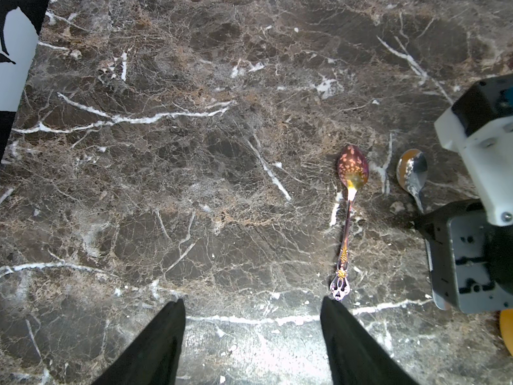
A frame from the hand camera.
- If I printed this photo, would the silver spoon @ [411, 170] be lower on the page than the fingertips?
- no
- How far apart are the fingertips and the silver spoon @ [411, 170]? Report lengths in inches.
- 9.6 inches
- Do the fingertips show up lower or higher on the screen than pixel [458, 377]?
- higher
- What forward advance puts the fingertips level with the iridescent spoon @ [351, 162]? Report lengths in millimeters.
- 170 millimeters
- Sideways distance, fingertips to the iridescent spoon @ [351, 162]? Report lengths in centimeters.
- right: 11.8 centimeters
